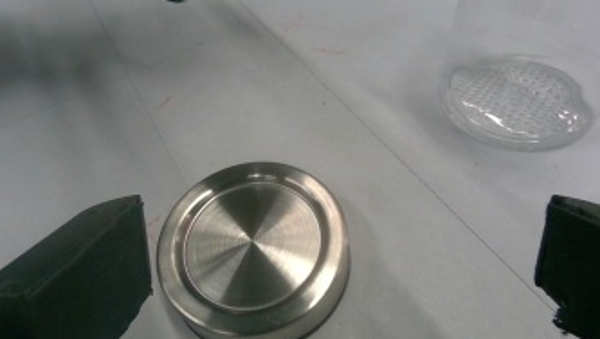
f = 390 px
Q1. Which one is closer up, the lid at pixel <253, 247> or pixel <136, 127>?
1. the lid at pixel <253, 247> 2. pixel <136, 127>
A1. 1

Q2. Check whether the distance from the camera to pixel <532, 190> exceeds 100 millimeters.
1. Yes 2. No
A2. 1

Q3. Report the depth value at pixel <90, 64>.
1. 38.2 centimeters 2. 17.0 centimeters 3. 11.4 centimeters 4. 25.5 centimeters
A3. 4

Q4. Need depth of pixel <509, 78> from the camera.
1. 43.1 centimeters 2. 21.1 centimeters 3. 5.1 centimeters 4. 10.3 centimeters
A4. 2

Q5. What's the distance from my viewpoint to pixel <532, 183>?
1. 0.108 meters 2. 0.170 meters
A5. 2

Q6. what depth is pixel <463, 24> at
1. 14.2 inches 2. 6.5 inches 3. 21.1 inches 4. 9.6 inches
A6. 4

